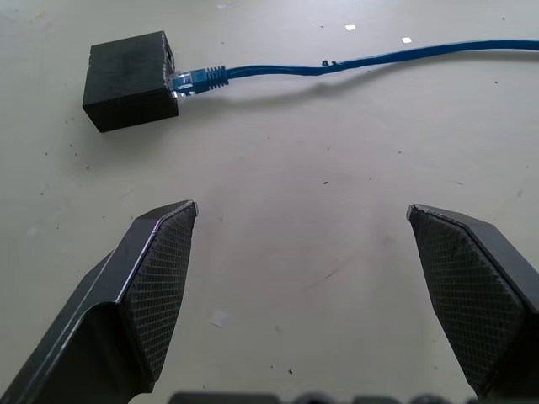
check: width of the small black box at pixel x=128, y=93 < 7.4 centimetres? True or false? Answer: True.
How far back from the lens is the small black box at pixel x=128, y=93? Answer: Close to 15.9 centimetres.
